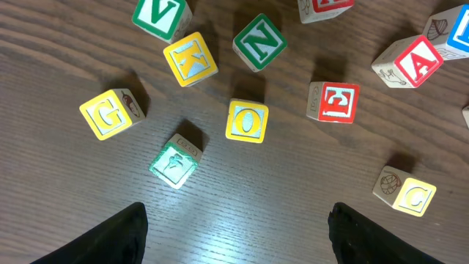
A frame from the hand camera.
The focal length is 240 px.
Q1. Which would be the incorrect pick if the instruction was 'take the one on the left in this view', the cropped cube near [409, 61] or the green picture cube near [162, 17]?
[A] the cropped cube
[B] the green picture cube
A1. A

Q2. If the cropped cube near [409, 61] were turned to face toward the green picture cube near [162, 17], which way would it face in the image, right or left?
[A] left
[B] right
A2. A

